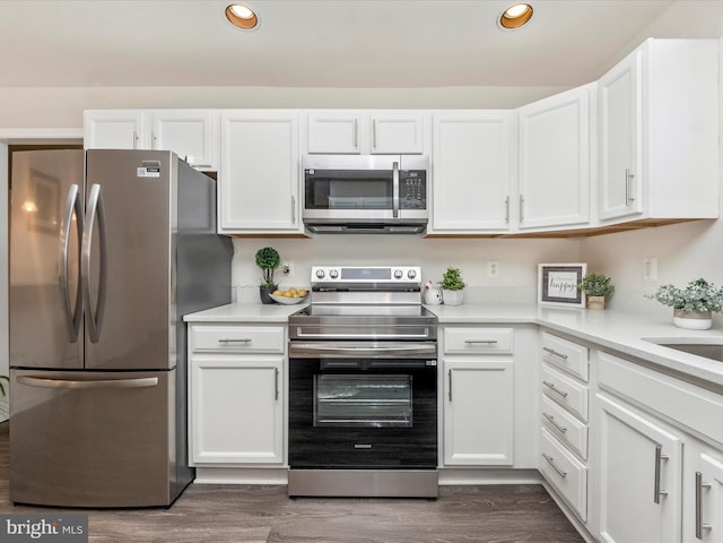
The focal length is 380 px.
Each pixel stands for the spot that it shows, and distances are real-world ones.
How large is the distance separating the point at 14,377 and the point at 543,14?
3.27 meters

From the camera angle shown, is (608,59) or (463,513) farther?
(608,59)

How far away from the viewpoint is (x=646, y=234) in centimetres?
203

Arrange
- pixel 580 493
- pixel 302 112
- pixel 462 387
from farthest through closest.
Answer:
pixel 302 112 > pixel 462 387 > pixel 580 493

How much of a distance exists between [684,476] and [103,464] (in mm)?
2298

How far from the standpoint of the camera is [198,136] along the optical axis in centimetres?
236

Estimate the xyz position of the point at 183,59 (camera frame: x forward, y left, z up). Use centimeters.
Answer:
(238, 112, 133)

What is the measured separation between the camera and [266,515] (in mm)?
1821

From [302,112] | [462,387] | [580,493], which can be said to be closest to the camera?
[580,493]

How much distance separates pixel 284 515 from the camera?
5.98ft

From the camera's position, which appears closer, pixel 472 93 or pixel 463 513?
pixel 463 513

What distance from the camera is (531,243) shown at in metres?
2.69

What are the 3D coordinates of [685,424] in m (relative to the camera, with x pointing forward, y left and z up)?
(1.03, -0.88, -0.42)

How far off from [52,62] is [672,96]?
346 centimetres

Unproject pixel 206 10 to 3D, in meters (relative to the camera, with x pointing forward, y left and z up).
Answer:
(2.01, 0.83, 1.39)

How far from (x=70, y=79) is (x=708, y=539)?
12.7 ft

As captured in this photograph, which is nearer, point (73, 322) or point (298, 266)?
point (73, 322)

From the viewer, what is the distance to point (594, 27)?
2109mm

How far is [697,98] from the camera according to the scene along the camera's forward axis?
5.26 ft

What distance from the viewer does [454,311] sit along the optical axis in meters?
2.21

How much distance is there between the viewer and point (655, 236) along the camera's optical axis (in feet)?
6.46

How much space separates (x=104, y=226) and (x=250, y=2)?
1357 mm

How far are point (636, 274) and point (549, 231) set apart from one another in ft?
1.70
